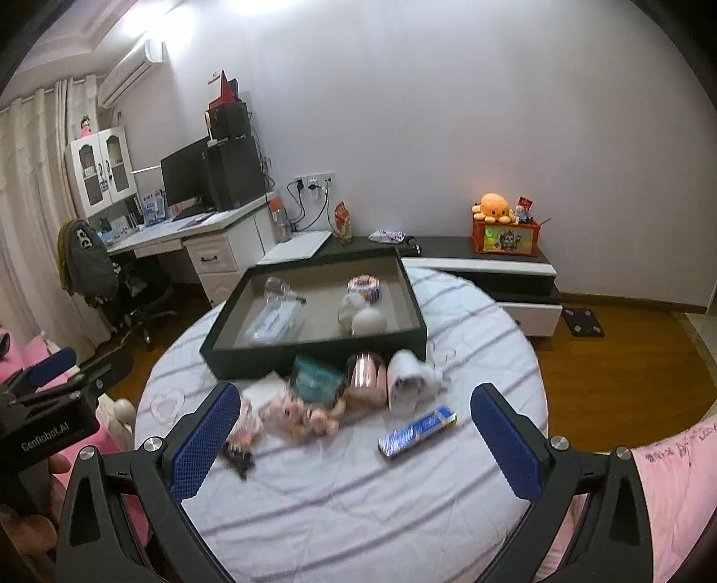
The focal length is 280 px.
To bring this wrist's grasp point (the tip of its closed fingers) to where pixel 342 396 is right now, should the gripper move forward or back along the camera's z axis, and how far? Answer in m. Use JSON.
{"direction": "forward", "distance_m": 0.134}

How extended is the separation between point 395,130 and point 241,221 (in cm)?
87.0

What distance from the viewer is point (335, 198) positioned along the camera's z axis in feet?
4.68

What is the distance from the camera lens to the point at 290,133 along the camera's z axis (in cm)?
125.4

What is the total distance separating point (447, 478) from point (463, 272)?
3.387 feet

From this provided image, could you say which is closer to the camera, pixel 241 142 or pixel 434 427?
pixel 434 427

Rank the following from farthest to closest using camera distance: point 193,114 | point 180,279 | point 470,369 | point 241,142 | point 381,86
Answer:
point 180,279 → point 193,114 → point 241,142 → point 381,86 → point 470,369

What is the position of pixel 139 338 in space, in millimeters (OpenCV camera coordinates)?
(-1650, 242, 1653)

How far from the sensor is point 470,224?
1.32m

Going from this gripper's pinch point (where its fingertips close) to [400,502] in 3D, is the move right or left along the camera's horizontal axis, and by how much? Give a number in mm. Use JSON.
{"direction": "right", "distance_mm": 37}

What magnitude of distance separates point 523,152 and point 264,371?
145.5 cm

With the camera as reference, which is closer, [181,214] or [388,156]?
[388,156]

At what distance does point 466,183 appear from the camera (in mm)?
1210

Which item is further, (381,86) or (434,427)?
(381,86)

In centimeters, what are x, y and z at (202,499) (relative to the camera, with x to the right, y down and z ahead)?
(-14.6, 18.6, 19.0)

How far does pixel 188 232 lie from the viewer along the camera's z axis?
1127mm

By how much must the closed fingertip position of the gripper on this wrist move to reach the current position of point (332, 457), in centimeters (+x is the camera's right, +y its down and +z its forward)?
(-2.0, 10.3, 10.1)

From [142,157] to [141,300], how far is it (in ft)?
3.91

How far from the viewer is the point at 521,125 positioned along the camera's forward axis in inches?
37.12

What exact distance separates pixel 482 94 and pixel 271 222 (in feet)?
4.29

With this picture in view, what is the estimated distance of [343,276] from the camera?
49.0 cm

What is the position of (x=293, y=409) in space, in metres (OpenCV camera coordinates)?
(-0.056, 0.096, 0.245)

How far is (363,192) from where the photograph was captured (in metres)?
1.37

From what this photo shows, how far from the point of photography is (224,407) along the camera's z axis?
0.305 feet

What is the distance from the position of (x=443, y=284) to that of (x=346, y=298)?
7.24 inches

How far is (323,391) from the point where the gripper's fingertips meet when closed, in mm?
129

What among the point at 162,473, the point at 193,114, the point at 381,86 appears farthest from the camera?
the point at 193,114
